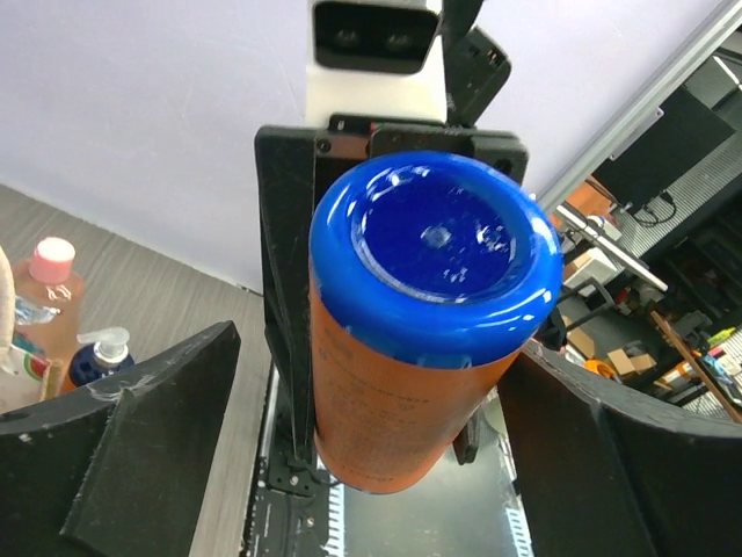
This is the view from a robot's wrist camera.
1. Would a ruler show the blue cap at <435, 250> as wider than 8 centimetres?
no
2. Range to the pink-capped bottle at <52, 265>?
40.2 centimetres
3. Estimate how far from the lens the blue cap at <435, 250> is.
9.3 centimetres
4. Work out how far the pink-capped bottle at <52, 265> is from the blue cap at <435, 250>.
42.9 centimetres
